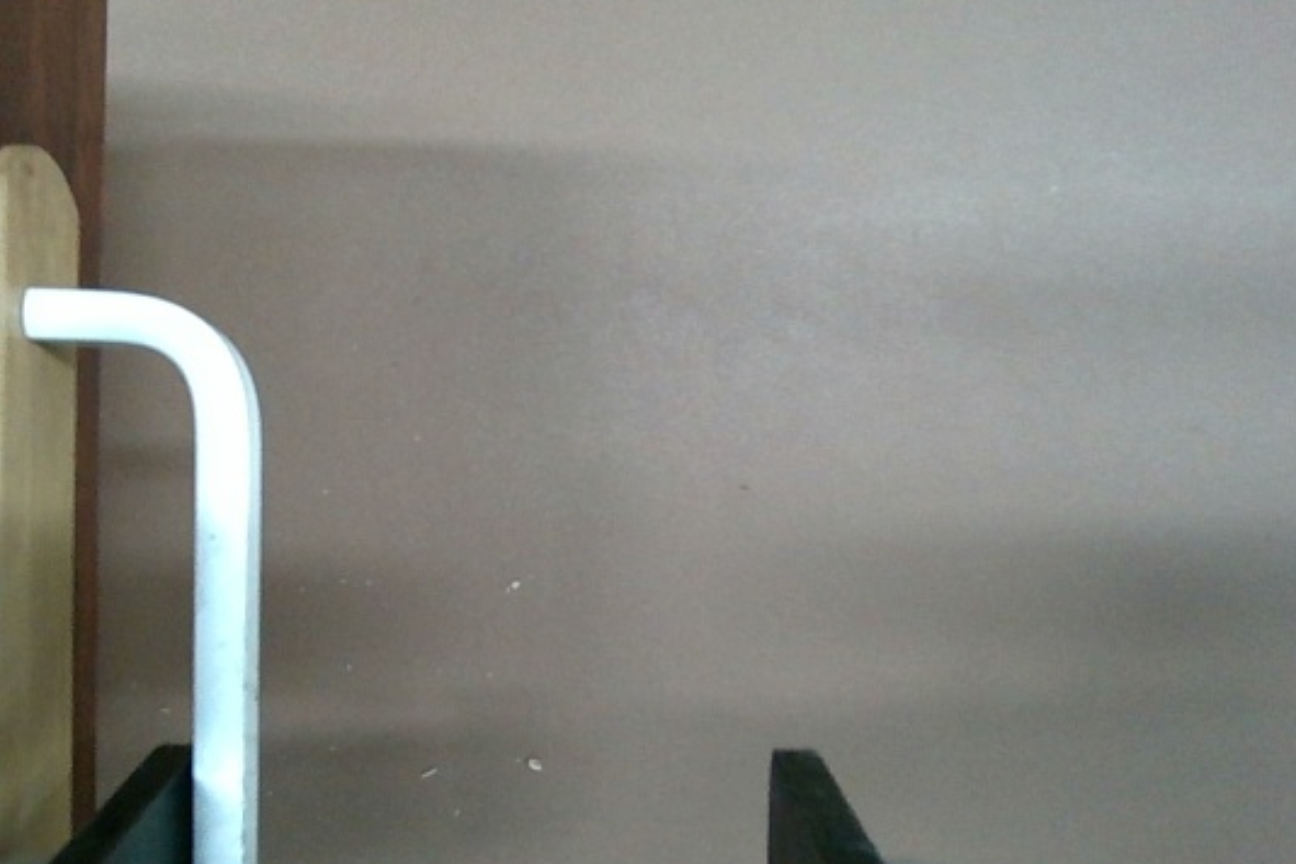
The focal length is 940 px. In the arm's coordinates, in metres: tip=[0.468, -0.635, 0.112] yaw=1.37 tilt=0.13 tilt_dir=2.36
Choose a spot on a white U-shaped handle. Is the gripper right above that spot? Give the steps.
White U-shaped handle: pixel (54, 316)
Spot straight below the gripper: (490, 657)
Error right in the picture ≈ -0.063 m
Error up in the picture ≈ 0.081 m
Picture right, in the arm's axes = (cos(yaw), sin(yaw)) = (cos(1.37), sin(1.37)) = (0.199, 0.980)
Picture up, in the arm's axes = (-sin(yaw), cos(yaw)) = (-0.980, 0.199)
Move = error right × picture right + error up × picture up = -0.063 × (0.199, 0.980) + 0.081 × (-0.980, 0.199) = (-0.092, -0.046) m
Goal = tip + move = (0.468, -0.635) + (-0.092, -0.046) = (0.376, -0.681) m
Distance to move = √((-0.092)² + (-0.046)²) = 0.103 m
Lined up (within 0.02 m)? 0.103 ≥ 0.02, so no
